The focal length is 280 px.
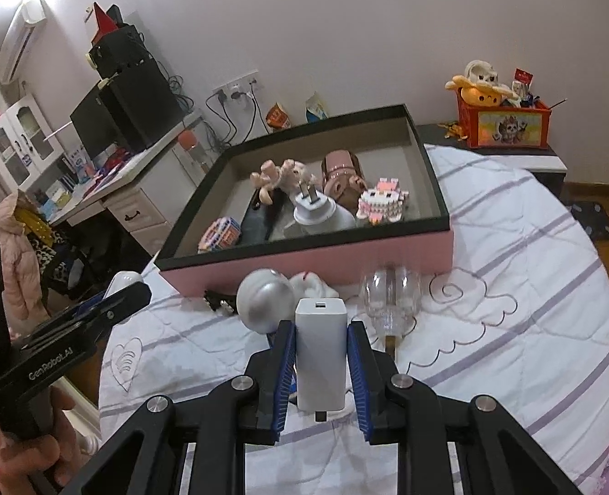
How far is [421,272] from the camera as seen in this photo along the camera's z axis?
21.2 cm

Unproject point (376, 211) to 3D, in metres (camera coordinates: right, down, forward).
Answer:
(0.065, -0.033, 0.249)

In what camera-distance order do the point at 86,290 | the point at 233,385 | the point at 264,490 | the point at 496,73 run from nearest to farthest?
the point at 233,385, the point at 264,490, the point at 496,73, the point at 86,290

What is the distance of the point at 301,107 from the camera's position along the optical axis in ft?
3.653

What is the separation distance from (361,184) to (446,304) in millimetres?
143

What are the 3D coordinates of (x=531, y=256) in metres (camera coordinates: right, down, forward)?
(0.190, 0.005, 0.180)

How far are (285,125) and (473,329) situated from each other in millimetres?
1115

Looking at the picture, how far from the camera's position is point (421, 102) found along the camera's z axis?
96.0 cm

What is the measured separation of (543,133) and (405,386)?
1.072m

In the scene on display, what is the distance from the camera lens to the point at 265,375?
79mm

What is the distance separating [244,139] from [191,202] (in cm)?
106.6

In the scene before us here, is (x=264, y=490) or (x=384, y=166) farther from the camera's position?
(x=384, y=166)

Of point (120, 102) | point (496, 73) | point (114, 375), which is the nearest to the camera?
point (114, 375)

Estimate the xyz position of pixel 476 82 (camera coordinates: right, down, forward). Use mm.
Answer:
(514, -513, 632)

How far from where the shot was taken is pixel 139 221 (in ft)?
3.461

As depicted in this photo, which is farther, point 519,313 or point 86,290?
point 86,290

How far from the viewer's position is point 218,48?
95.6cm

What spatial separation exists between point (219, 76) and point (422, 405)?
1.356 m

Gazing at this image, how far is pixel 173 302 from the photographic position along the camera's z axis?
11.82 inches

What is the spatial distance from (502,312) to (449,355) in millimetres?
54

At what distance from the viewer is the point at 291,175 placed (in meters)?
0.311

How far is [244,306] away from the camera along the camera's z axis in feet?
0.635

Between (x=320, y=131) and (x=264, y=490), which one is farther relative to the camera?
(x=320, y=131)
